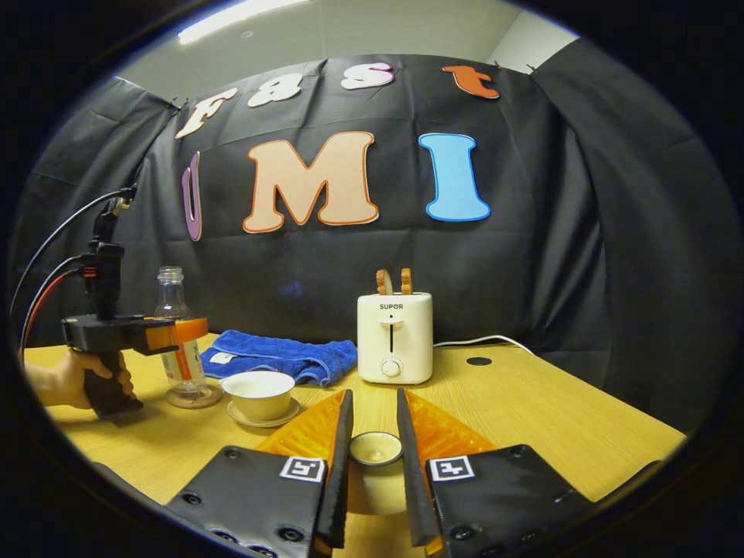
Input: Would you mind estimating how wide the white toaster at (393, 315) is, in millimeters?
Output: Roughly 124 millimeters.
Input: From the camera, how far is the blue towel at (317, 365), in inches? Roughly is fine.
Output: Roughly 16 inches.
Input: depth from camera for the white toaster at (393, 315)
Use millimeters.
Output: Roughly 383 millimeters.
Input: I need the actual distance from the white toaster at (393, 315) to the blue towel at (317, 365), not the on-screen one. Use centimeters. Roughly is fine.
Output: Roughly 17 centimeters.
